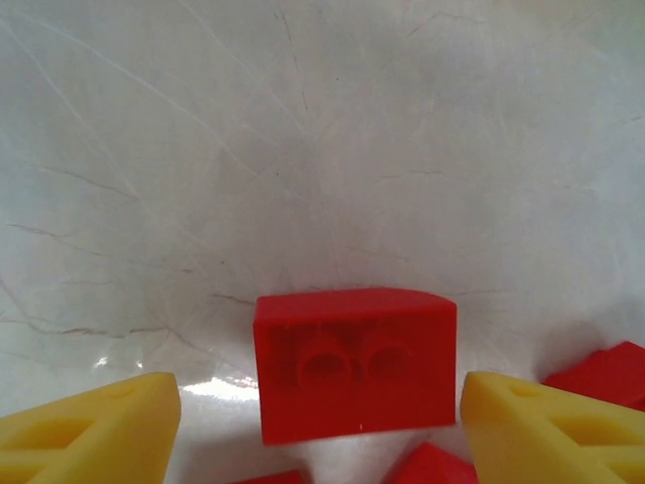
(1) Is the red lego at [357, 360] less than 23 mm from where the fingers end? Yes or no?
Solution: Yes
